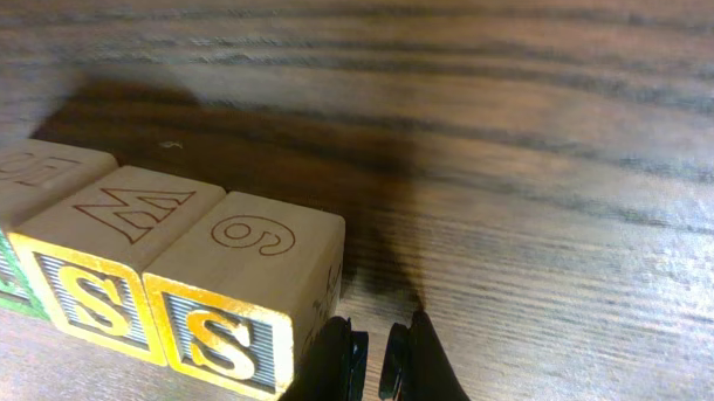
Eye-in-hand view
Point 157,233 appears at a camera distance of 75 mm.
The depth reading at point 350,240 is 90 mm.
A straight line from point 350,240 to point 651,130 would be 61 mm long.
